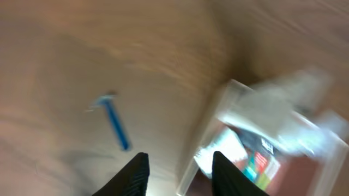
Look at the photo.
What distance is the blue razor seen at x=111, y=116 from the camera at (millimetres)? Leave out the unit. 347
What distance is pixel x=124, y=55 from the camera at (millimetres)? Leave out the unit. 360
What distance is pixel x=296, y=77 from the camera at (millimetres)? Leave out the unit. 373
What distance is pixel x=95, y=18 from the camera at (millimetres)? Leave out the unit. 363
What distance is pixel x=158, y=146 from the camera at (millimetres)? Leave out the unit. 347
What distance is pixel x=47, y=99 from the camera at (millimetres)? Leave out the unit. 344
